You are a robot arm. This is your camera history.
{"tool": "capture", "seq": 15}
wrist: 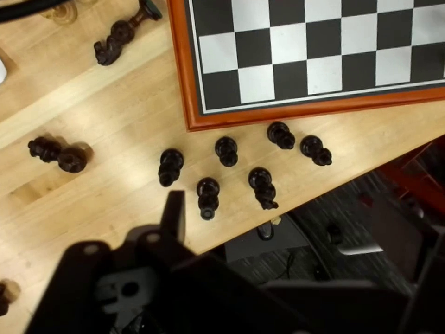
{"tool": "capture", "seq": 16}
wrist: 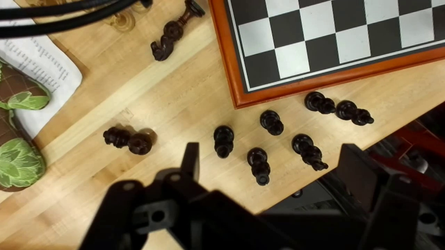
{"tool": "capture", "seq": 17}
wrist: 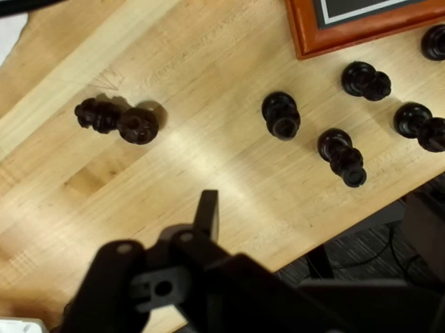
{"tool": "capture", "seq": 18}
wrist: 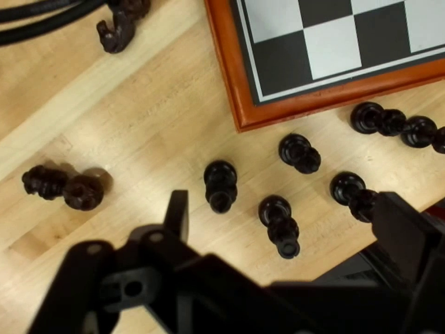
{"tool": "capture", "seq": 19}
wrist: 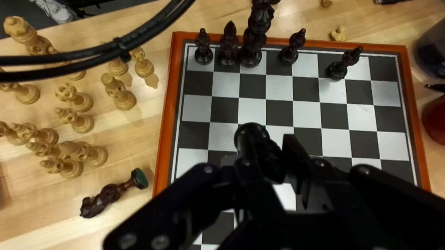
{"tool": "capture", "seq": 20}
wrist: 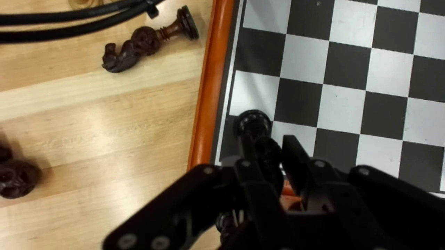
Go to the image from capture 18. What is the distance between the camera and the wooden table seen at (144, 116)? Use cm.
30.4cm
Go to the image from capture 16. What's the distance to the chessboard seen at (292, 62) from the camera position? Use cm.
33.6cm
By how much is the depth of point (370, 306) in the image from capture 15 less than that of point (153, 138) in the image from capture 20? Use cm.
15.6cm
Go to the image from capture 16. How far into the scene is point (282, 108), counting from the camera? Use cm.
37.1cm
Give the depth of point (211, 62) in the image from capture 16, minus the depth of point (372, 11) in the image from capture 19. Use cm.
-8.2cm
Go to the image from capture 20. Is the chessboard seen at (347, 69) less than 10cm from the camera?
nope
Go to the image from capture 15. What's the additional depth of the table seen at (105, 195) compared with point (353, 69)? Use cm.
6.0cm
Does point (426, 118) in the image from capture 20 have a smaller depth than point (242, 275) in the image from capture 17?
nope
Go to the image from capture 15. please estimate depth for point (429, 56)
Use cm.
39.3cm
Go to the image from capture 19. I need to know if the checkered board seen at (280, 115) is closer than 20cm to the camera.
nope
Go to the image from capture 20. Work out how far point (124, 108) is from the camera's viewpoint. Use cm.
24.3cm
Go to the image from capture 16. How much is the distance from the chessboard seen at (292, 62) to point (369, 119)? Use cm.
11.7cm
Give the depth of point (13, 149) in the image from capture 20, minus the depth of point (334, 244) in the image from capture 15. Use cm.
-131.1cm
